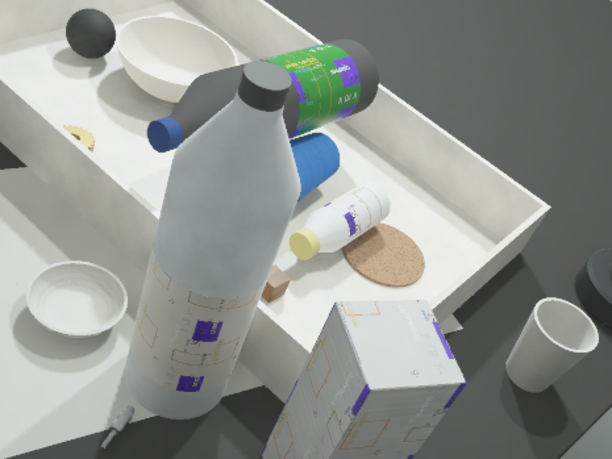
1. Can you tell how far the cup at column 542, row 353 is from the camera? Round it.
I'd say 76 cm.
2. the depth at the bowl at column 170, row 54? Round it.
102 cm, roughly.
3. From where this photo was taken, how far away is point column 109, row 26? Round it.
Its depth is about 96 cm.
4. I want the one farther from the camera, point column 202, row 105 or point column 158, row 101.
The more distant is point column 158, row 101.
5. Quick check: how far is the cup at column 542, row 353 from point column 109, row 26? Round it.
Estimated: 61 cm.
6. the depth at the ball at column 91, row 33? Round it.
The camera is 94 cm from the ball at column 91, row 33.
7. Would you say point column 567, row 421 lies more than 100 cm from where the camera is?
No
